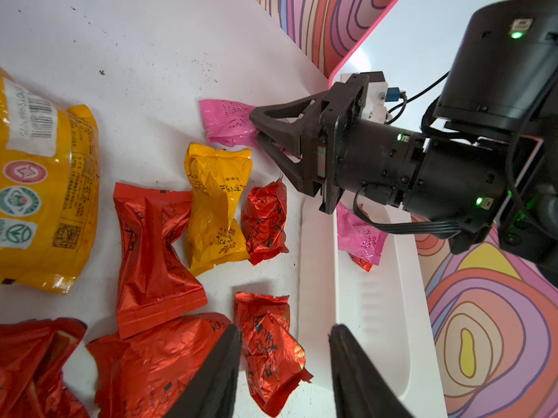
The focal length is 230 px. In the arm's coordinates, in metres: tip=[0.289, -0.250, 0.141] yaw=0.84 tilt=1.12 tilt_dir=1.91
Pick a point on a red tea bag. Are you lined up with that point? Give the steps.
Red tea bag: pixel (273, 351)
Where the gripper would land if lowered straight down: (181, 333)
Offset right in the image ≈ 0.076 m
Offset up in the image ≈ -0.014 m
Image right, in the arm's axes = (cos(yaw), sin(yaw)) = (cos(0.84), sin(0.84)) = (0.667, 0.745)
Image up, in the arm's axes = (-sin(yaw), cos(yaw)) = (-0.745, 0.667)
Move = offset right × image right + offset up × image up = 0.076 × (0.667, 0.745) + (-0.014) × (-0.745, 0.667) = (0.061, 0.047) m
Target = tip + move = (0.289, -0.250) + (0.061, 0.047) = (0.350, -0.203) m
Distance to move = √(0.061² + 0.047²) = 0.077 m
Lined up (within 0.02 m)? 0.077 ≥ 0.02, so no
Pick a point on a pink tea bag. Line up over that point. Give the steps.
Pink tea bag: pixel (361, 240)
Where the gripper would land if lowered straight down: (181, 333)
Offset right in the image ≈ 0.221 m
Offset up in the image ≈ 0.104 m
Image right, in the arm's axes = (cos(yaw), sin(yaw)) = (cos(0.84), sin(0.84)) = (0.667, 0.745)
Image up, in the arm's axes = (-sin(yaw), cos(yaw)) = (-0.745, 0.667)
Move = offset right × image right + offset up × image up = 0.221 × (0.667, 0.745) + 0.104 × (-0.745, 0.667) = (0.070, 0.234) m
Target = tip + move = (0.289, -0.250) + (0.070, 0.234) = (0.359, -0.016) m
Distance to move = √(0.070² + 0.234²) = 0.244 m
Lined up before moving (within 0.02 m)? 0.244 ≥ 0.02, so no
